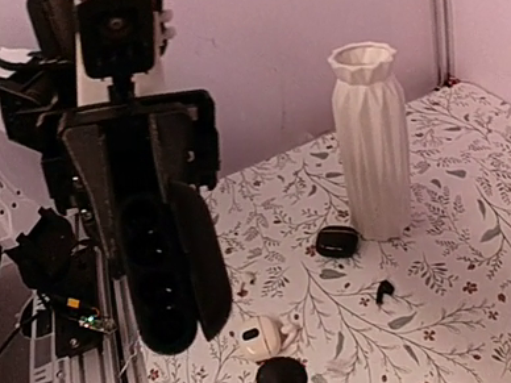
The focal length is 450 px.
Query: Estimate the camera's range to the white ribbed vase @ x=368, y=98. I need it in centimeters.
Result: ~44.1 cm.
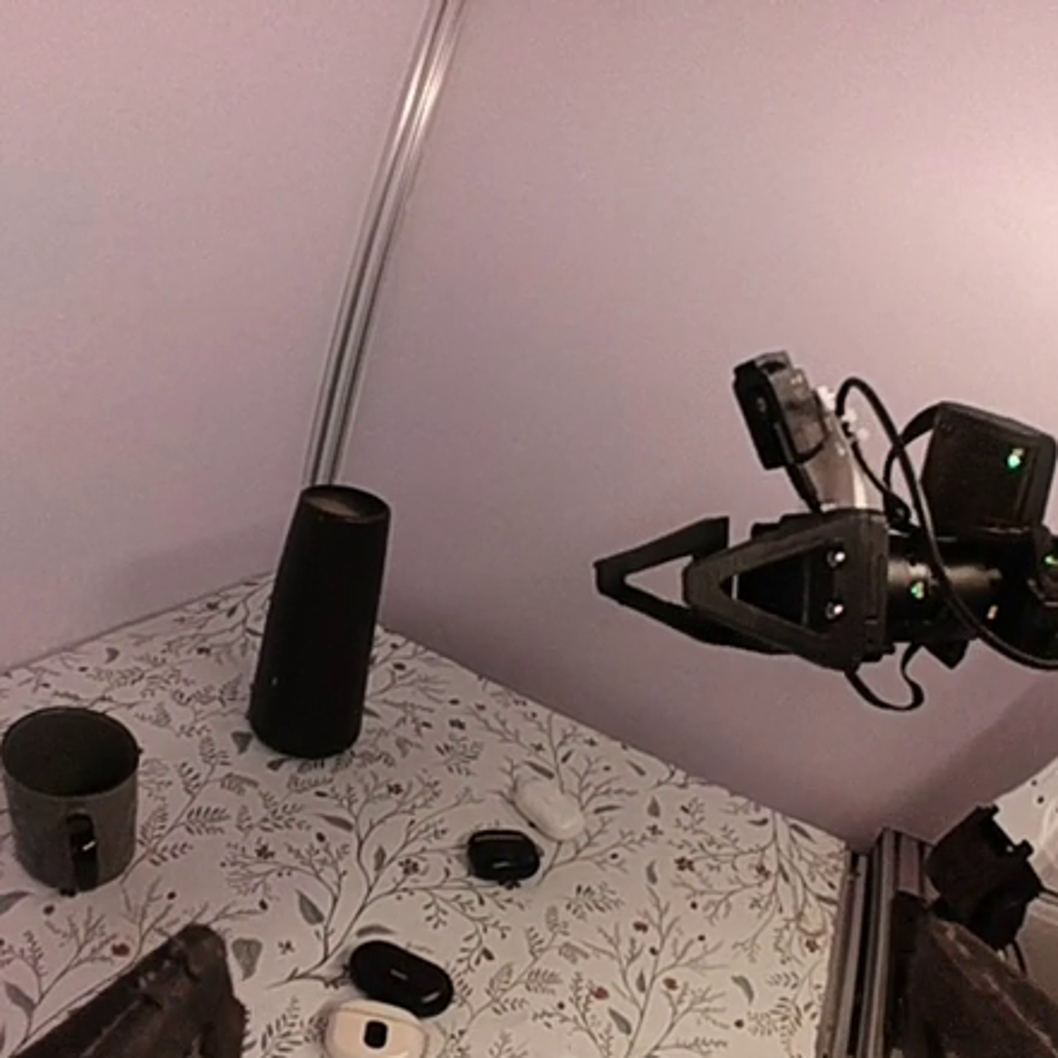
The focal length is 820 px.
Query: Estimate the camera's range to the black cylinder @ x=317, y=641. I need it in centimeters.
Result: ~59.9 cm.
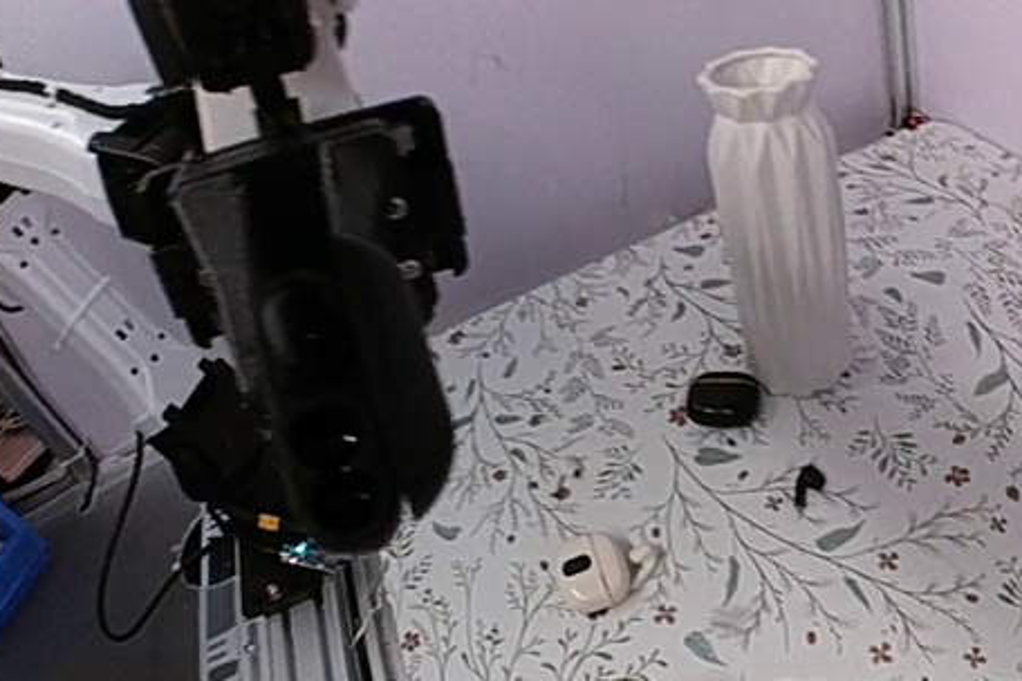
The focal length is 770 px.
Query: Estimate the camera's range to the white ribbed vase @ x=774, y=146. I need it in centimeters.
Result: ~41.8 cm.
